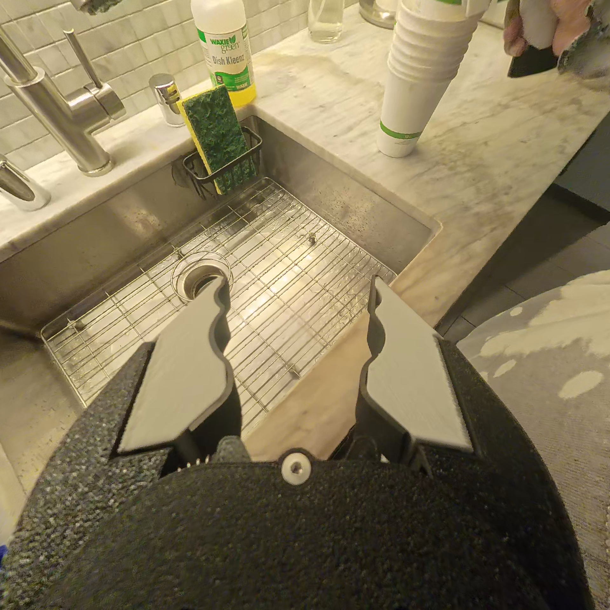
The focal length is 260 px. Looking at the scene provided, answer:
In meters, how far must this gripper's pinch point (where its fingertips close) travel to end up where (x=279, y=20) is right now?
0.709

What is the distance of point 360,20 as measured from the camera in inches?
24.21

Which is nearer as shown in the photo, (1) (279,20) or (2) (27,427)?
(2) (27,427)

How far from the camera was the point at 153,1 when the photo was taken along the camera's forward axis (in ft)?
1.295

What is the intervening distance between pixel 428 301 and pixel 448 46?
29.2 cm

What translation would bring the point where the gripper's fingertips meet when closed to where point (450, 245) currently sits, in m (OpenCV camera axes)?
(0.203, -0.069, 0.203)

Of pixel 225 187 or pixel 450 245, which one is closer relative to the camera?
pixel 450 245

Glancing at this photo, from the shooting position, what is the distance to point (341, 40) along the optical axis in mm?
577

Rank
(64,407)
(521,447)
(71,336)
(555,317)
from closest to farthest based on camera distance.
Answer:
1. (521,447)
2. (555,317)
3. (64,407)
4. (71,336)

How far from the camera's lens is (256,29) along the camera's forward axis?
1.717ft

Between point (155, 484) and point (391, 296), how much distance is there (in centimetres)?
10.3

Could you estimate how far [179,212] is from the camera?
0.531 meters

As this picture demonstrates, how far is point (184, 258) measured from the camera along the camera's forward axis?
0.546 m

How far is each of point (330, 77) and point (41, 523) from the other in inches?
27.47

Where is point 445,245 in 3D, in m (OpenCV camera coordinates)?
(0.195, -0.083, 0.356)

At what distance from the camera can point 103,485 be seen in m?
0.052

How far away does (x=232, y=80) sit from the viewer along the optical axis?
0.438 meters

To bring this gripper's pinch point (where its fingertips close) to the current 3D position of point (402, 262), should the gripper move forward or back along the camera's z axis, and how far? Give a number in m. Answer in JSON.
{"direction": "forward", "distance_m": 0.339}

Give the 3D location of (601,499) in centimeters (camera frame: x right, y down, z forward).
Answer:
(12.7, 8.3, 11.0)

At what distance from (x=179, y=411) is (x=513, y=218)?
48.4cm

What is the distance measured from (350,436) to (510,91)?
69.6 centimetres

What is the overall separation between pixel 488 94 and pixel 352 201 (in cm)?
34.4

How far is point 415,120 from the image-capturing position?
0.371 metres

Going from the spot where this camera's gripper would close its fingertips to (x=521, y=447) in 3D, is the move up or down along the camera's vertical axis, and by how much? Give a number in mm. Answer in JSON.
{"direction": "down", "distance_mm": 48}

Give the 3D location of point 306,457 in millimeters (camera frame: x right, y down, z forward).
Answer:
(0, 34, 56)

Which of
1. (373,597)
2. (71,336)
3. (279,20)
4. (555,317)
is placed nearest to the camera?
(373,597)
